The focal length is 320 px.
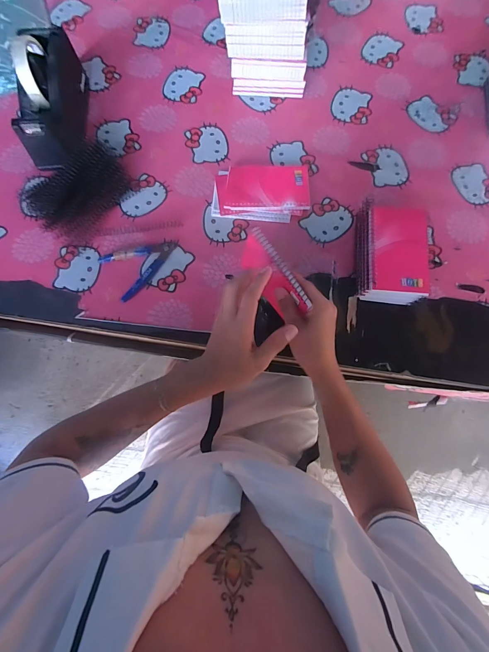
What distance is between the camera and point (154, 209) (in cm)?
54.3

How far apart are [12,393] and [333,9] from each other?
164.9 centimetres

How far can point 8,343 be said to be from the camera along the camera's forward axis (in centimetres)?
139.2

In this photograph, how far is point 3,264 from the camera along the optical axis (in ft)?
1.71

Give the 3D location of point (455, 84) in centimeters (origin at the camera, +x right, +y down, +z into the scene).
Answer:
(40.6, -46.5, 60.8)

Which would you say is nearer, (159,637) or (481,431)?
(159,637)

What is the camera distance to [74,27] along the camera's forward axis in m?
0.64

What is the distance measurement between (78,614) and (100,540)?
0.05 m

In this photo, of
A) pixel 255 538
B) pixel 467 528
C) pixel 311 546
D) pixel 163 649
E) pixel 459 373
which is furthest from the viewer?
pixel 467 528

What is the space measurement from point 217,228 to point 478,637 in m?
0.53

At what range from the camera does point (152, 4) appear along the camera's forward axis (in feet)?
2.16

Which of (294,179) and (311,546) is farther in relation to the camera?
(294,179)

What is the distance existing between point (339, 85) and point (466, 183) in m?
0.30

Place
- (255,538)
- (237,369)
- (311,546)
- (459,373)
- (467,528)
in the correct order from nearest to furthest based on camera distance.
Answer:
(311,546)
(255,538)
(237,369)
(459,373)
(467,528)

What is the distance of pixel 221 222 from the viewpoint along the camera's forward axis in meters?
0.53

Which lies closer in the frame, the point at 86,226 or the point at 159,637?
the point at 159,637

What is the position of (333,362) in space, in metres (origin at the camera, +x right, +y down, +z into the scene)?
(0.115, 0.047, 0.406)

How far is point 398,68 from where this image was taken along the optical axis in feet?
2.02

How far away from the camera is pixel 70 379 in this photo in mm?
1284

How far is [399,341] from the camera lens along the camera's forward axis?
19.13 inches

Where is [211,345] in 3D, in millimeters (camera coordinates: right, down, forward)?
(-42, 24, 398)

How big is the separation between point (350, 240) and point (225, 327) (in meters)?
0.28

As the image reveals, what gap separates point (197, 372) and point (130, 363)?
3.482ft
